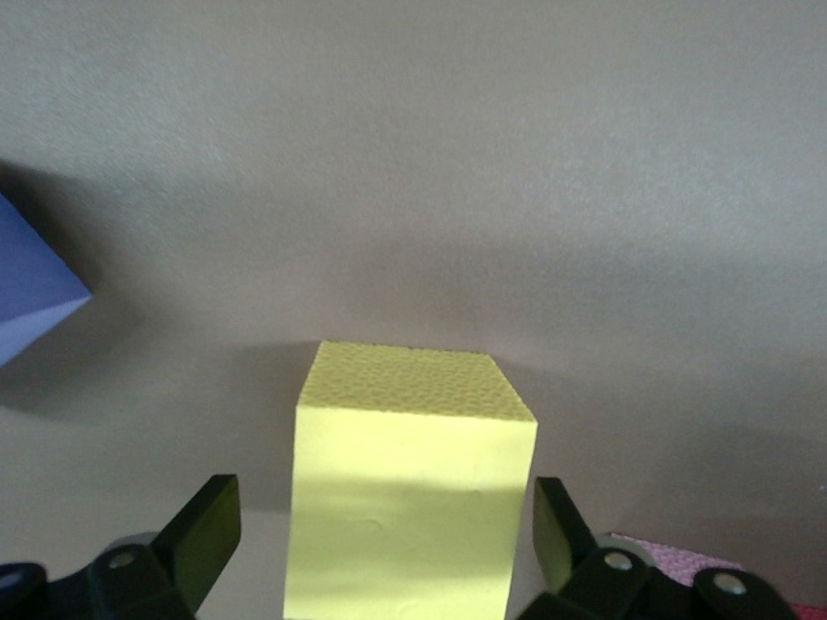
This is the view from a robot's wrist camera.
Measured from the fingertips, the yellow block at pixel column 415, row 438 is 53 mm away.
